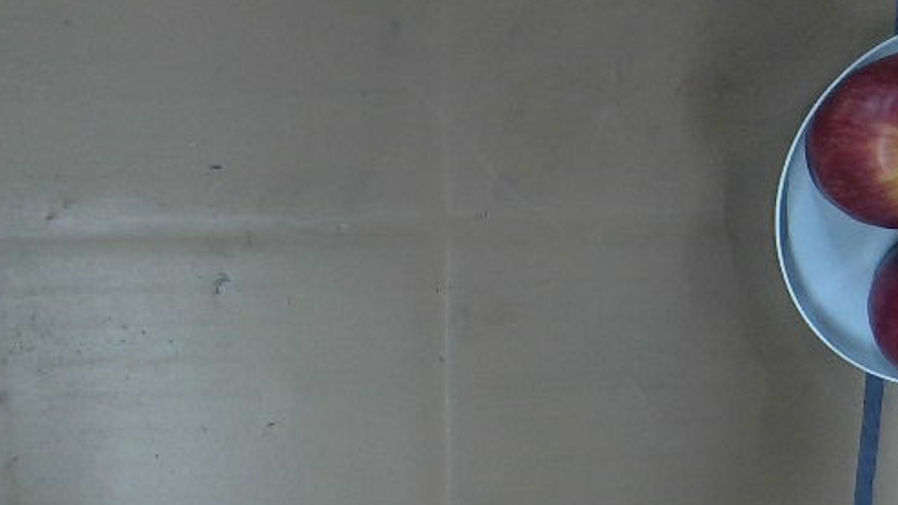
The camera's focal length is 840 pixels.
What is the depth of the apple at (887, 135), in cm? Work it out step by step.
True size: about 7.5 cm
Endpoints: (887, 57), (887, 226)
Apparent size = 226 - 57 = 169 px
Distance from the camera = focal length * true size / apparent size = 840 * 7.5 / 169 = 37.3 cm
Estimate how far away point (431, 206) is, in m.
0.44
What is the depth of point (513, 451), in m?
0.47
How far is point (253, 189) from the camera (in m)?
0.44
